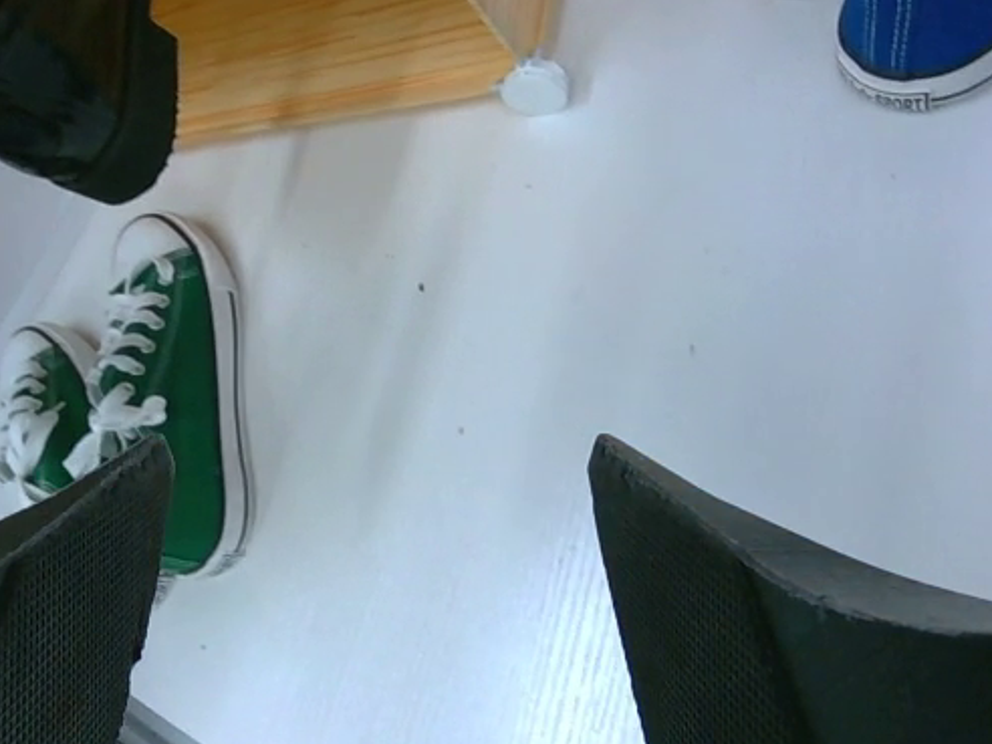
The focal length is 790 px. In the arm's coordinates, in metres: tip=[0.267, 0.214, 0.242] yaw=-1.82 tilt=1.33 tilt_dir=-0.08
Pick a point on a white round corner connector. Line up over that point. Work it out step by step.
White round corner connector: at (537, 89)
Going straight down, the gripper lands at: (693, 578)
Error right in the image ≈ -0.035 m
Error up in the image ≈ 0.252 m
Image right, in the arm's axes = (cos(yaw), sin(yaw)) = (cos(-1.82), sin(-1.82)) = (-0.247, -0.969)
Image up, in the arm's axes = (-sin(yaw), cos(yaw)) = (0.969, -0.247)
Move = error right × image right + error up × image up = -0.035 × (-0.247, -0.969) + 0.252 × (0.969, -0.247) = (0.253, -0.028) m
Target = tip + move = (0.267, 0.214) + (0.253, -0.028) = (0.520, 0.186) m
Length of the move = √(0.253² + (-0.028)²) = 0.255 m
Lined up before the move (within 0.02 m)? 0.255 ≥ 0.02, so no
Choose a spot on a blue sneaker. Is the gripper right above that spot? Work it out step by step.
Blue sneaker: at (940, 11)
Going straight down, the gripper lands at: (693, 578)
Error right in the image ≈ 0.132 m
Error up in the image ≈ 0.185 m
Image right, in the arm's axes = (cos(yaw), sin(yaw)) = (cos(-1.82), sin(-1.82)) = (-0.247, -0.969)
Image up, in the arm's axes = (-sin(yaw), cos(yaw)) = (0.969, -0.247)
Move = error right × image right + error up × image up = 0.132 × (-0.247, -0.969) + 0.185 × (0.969, -0.247) = (0.147, -0.174) m
Target = tip + move = (0.267, 0.214) + (0.147, -0.174) = (0.414, 0.040) m
Length of the move = √(0.147² + (-0.174)²) = 0.228 m
Lined up (within 0.02 m)? 0.228 ≥ 0.02, so no
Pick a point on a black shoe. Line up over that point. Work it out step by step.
Black shoe: at (57, 65)
Going straight down, the gripper lands at: (693, 578)
Error right in the image ≈ -0.195 m
Error up in the image ≈ 0.220 m
Image right, in the arm's axes = (cos(yaw), sin(yaw)) = (cos(-1.82), sin(-1.82)) = (-0.247, -0.969)
Image up, in the arm's axes = (-sin(yaw), cos(yaw)) = (0.969, -0.247)
Move = error right × image right + error up × image up = -0.195 × (-0.247, -0.969) + 0.220 × (0.969, -0.247) = (0.261, 0.135) m
Target = tip + move = (0.267, 0.214) + (0.261, 0.135) = (0.528, 0.349) m
Length of the move = √(0.261² + 0.135²) = 0.294 m
Lined up before the move (within 0.02 m)? 0.294 ≥ 0.02, so no
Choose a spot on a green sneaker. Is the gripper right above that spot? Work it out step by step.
Green sneaker: at (164, 378)
Going straight down, the gripper lands at: (693, 578)
Error right in the image ≈ -0.275 m
Error up in the image ≈ 0.131 m
Image right, in the arm's axes = (cos(yaw), sin(yaw)) = (cos(-1.82), sin(-1.82)) = (-0.247, -0.969)
Image up, in the arm's axes = (-sin(yaw), cos(yaw)) = (0.969, -0.247)
Move = error right × image right + error up × image up = -0.275 × (-0.247, -0.969) + 0.131 × (0.969, -0.247) = (0.195, 0.234) m
Target = tip + move = (0.267, 0.214) + (0.195, 0.234) = (0.462, 0.448) m
Length of the move = √(0.195² + 0.234²) = 0.305 m
Lined up (within 0.02 m)? 0.305 ≥ 0.02, so no
